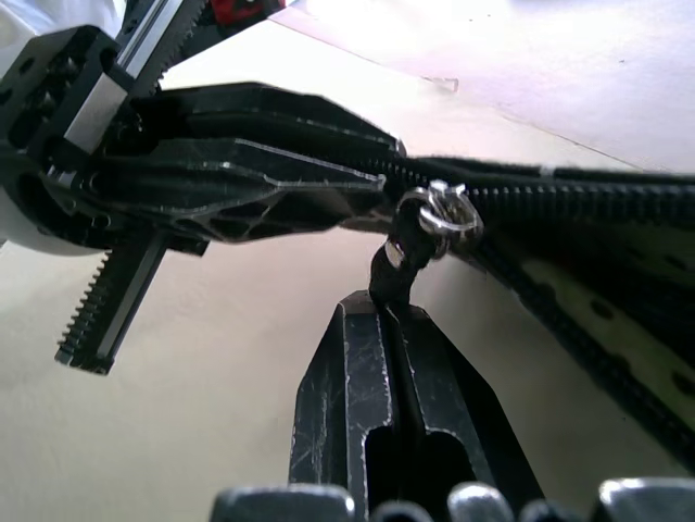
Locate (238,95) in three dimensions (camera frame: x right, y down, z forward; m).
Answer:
(-0.021, -0.034, 0.088)

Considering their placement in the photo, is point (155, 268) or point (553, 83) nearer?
point (155, 268)

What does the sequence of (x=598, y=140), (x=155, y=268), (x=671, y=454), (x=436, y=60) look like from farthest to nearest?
(x=436, y=60)
(x=598, y=140)
(x=155, y=268)
(x=671, y=454)

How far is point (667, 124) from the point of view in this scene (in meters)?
0.206

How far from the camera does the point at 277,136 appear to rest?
0.086 m

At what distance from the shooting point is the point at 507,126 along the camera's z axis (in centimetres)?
24.2

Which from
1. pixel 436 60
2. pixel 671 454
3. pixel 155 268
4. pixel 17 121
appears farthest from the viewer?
pixel 436 60

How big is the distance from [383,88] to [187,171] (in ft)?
0.875

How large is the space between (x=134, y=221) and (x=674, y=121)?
0.242m

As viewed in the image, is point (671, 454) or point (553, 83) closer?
point (671, 454)

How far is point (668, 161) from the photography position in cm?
19.0

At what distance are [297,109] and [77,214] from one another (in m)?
0.062

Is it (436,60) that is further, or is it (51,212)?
(436,60)

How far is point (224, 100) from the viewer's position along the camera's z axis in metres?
0.089

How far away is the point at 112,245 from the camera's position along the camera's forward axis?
113 mm

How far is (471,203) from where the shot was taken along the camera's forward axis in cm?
6.7

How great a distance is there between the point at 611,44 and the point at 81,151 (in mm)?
305

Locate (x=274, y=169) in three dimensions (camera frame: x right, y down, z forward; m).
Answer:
(-0.012, -0.016, 0.074)

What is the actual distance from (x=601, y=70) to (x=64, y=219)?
28.5 centimetres

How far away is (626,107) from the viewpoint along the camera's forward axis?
223 millimetres

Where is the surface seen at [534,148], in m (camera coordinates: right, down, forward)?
(0.101, -0.059, 0.223)

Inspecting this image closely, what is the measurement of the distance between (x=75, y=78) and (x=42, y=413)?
6.96 inches

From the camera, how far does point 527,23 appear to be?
31.8 centimetres
